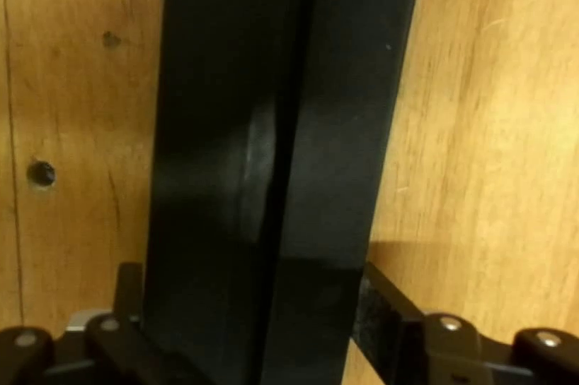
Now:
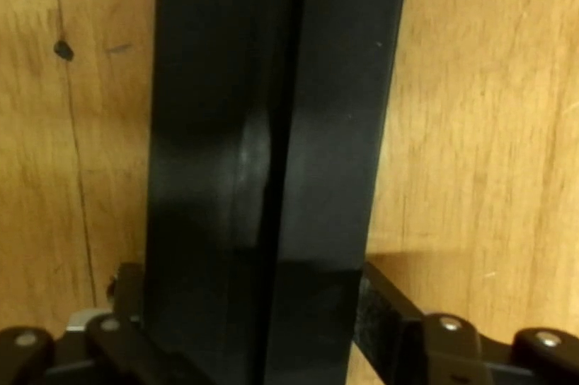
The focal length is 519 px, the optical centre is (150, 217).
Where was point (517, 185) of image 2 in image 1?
[433, 100]
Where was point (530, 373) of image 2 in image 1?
on the gripper
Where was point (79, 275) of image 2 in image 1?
[1, 152]
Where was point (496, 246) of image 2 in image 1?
[409, 160]
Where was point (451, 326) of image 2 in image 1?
on the gripper
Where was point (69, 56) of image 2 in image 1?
out of view
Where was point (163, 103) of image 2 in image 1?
moved
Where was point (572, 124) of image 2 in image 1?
[491, 42]
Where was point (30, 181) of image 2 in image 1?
out of view
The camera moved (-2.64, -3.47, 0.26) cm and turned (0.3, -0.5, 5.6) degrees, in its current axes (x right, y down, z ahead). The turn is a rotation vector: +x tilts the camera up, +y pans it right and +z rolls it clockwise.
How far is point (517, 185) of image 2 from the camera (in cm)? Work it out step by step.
In image 1: (433, 100)
Lens distortion: small
With the camera's turn undone = (433, 100) rotated by (-0.3, 0.5, -5.6) degrees = (426, 75)
Parallax in y = 75 - 185 = -110 px
Pixels from centre = 75 - 217 = -142 px
Depth = (focal length * move down - pixels from centre * move ahead) / parallax = (519 * (-3.47) - (-142) * 0.26) / (-110) = (-1800.93 - (-36.92)) / (-110) = -1764.01 / (-110) = 16.0 cm
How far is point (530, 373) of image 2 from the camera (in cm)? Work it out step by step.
In image 1: it moves with the camera, so can't triangulate
Estimated depth ≈ 11.1 cm
